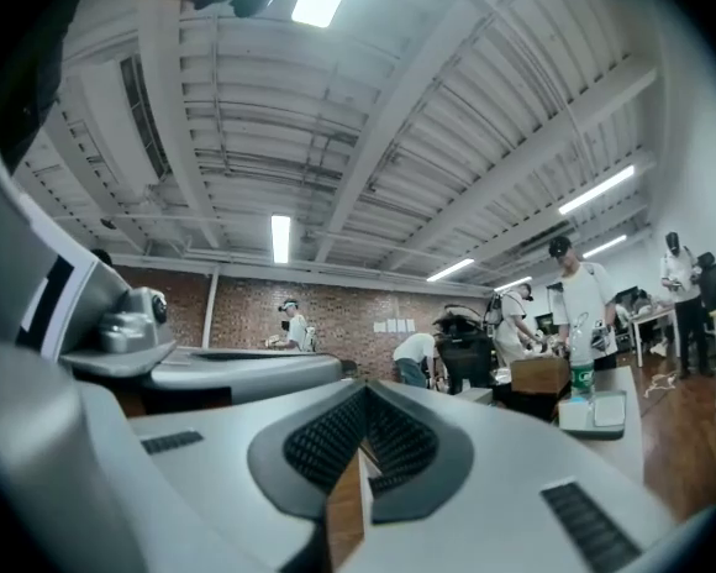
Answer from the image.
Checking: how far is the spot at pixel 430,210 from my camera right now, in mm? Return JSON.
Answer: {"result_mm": 2632}
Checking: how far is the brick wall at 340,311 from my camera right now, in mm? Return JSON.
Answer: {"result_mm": 3806}
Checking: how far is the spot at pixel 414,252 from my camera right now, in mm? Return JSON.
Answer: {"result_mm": 3175}
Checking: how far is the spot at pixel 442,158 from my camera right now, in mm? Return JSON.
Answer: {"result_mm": 1755}
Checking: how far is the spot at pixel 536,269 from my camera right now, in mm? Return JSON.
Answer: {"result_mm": 4112}
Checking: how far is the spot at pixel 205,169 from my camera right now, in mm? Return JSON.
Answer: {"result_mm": 1633}
